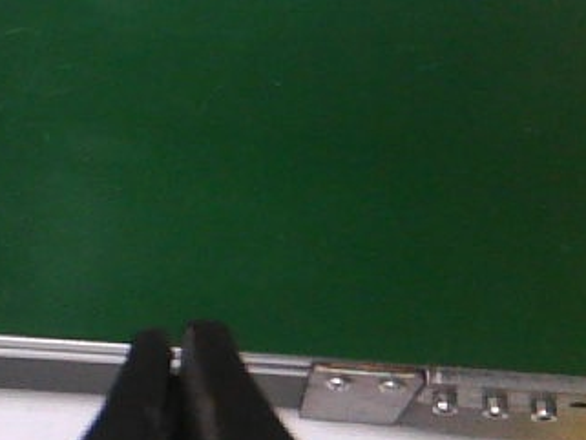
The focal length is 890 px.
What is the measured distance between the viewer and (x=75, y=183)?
0.287m

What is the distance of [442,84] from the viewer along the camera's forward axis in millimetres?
308

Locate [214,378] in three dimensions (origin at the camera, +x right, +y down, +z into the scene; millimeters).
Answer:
(-9, 17, 97)

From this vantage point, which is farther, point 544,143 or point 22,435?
point 22,435

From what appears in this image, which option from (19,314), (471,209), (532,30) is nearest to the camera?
(19,314)

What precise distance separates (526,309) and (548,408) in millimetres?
29

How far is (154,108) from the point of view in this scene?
0.981 feet

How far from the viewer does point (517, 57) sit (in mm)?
314

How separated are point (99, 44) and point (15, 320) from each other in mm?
102

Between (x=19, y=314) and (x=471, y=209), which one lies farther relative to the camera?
(x=471, y=209)

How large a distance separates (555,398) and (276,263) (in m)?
0.089

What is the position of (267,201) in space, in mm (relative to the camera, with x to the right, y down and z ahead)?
(-8, -6, 289)

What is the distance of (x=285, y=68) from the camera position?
1.010ft

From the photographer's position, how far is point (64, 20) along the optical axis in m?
0.310

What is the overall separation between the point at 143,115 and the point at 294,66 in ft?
0.181

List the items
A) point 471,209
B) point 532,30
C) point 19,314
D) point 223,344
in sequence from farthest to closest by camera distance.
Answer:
point 532,30
point 471,209
point 19,314
point 223,344

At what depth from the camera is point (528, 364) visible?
0.894ft

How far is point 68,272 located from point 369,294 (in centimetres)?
9.3

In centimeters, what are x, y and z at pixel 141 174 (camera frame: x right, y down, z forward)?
(-5.0, -1.5, 29.0)

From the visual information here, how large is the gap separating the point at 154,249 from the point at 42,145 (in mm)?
54

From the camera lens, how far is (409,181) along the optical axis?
0.965 feet

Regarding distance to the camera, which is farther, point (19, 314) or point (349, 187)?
point (349, 187)

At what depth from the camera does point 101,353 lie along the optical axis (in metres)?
0.271
